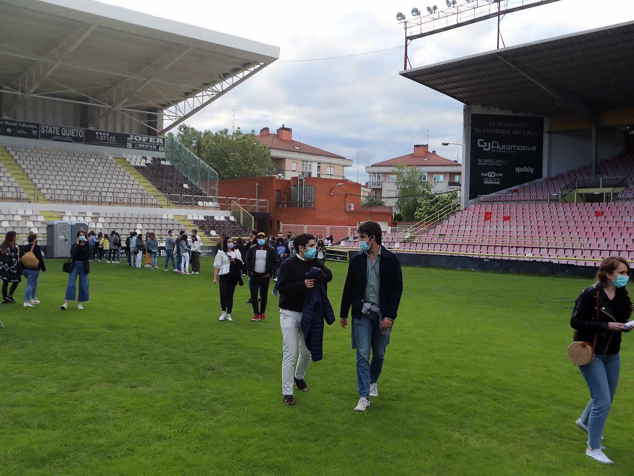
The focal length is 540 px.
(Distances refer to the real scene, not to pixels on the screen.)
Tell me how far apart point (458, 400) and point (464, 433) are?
102 centimetres

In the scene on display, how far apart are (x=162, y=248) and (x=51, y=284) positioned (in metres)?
14.6

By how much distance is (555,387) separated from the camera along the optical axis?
22.5 feet

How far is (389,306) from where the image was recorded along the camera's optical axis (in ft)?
18.7

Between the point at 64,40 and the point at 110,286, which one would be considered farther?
the point at 64,40

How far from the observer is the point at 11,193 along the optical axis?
3078cm

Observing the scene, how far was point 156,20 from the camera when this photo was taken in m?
26.8

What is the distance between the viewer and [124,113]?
38.8m

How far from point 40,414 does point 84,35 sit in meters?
25.3

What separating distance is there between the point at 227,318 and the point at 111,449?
661 cm

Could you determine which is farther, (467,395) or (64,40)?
(64,40)

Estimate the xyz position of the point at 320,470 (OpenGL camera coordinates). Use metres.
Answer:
(0.03, -1.88, -4.35)

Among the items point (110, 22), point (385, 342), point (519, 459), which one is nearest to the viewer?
point (519, 459)

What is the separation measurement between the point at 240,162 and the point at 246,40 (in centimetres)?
2950

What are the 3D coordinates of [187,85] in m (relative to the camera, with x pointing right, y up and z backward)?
(-8.69, 10.23, -36.04)

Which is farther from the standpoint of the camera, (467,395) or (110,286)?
(110,286)

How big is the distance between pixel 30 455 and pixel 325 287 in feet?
11.0

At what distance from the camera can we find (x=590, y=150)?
3608 centimetres

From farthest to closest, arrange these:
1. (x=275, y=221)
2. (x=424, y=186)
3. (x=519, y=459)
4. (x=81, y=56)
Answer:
(x=424, y=186), (x=275, y=221), (x=81, y=56), (x=519, y=459)

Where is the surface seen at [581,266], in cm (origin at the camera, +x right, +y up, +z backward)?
(1139, -123, -2331)

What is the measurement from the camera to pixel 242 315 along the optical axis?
39.0 feet

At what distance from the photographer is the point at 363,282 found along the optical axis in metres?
5.76

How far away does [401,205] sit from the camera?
5857 centimetres
